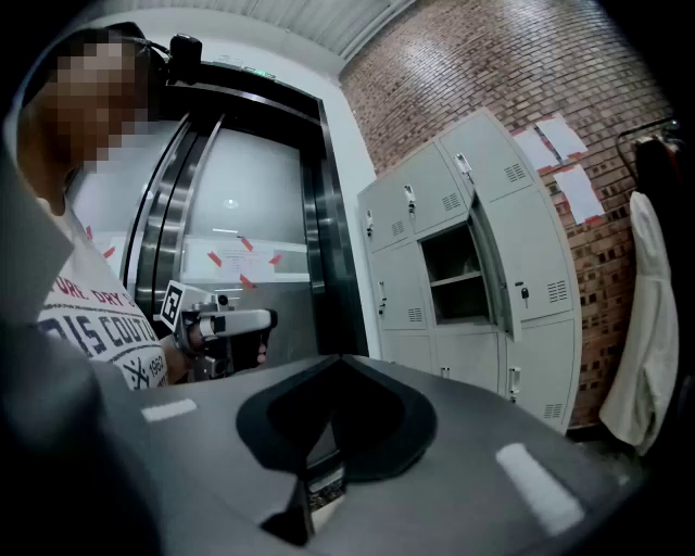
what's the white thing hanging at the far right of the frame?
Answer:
a white garment
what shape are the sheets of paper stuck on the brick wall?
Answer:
They're rectangular.
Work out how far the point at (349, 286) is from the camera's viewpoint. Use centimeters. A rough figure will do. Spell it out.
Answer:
eighty-five centimetres
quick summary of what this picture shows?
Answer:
A fisheye view of a person at left holding a handheld device with a black-and-white marker, with glazed doors behind, grey metal lockers and a brick wall to the right, and dark gripper parts in the foreground.
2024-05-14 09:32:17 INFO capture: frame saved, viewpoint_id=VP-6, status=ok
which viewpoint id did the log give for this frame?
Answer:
VP-6
